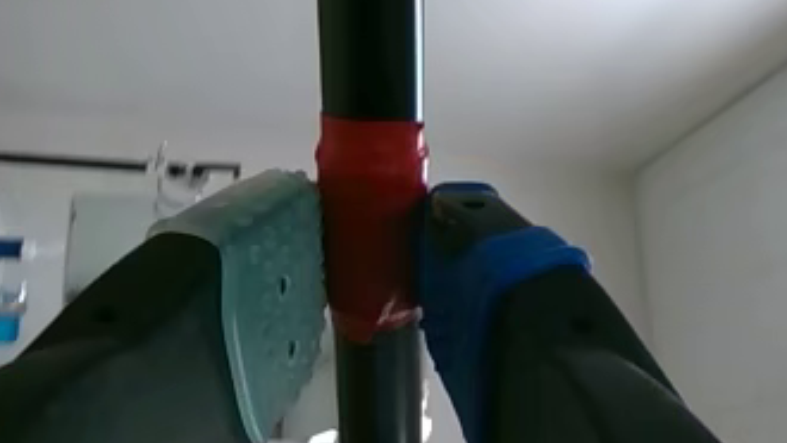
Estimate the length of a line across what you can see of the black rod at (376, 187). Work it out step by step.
Actual size ≈ 1.4 cm
Opposite edges: (320, 189), (425, 186)
Size in pixels = √((425 − 320)² + (189 − 186)²) = 105 px
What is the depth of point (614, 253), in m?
2.85
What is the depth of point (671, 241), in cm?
273.3
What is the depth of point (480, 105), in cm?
243.6
